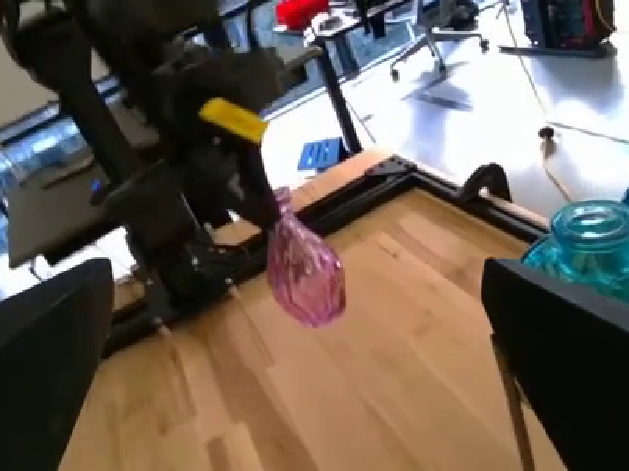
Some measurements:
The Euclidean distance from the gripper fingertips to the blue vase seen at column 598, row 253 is 0.145 metres.
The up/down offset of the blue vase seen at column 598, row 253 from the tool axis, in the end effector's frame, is 0.034 metres down.
